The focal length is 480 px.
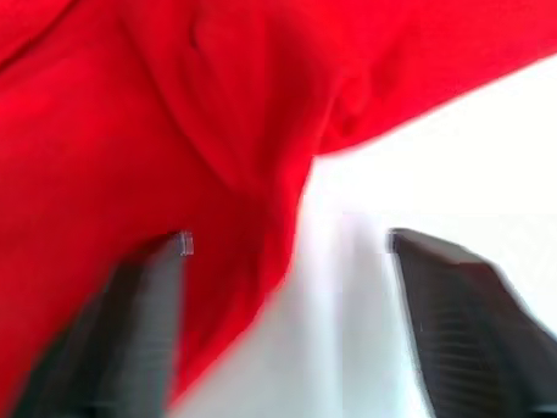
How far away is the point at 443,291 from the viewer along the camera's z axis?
8.0 centimetres

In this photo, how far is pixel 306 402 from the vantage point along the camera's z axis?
0.110 meters

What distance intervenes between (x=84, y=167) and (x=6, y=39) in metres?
0.038

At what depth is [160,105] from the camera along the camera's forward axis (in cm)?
11.1

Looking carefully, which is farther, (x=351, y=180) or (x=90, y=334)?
(x=351, y=180)

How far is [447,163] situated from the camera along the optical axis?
0.120 metres

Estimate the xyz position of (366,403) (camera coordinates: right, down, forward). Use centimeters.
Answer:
(2.0, 4.4, 10.9)

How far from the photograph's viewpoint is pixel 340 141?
116 mm

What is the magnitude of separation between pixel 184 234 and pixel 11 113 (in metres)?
0.054

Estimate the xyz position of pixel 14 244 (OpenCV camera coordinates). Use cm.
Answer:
(-6.1, 0.8, 10.8)

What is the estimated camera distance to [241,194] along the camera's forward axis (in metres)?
0.104

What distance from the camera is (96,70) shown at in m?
0.114

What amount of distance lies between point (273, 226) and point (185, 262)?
20mm

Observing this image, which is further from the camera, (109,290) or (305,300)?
(305,300)

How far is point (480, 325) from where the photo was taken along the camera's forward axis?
68mm

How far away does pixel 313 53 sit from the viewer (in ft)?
0.319

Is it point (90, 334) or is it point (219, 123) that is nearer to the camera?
point (90, 334)

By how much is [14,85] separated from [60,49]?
0.56 inches

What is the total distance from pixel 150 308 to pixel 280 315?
45 millimetres

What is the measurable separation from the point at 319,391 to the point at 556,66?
0.329 feet

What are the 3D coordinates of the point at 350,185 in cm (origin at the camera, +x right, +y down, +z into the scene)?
(1.8, -0.6, 11.9)
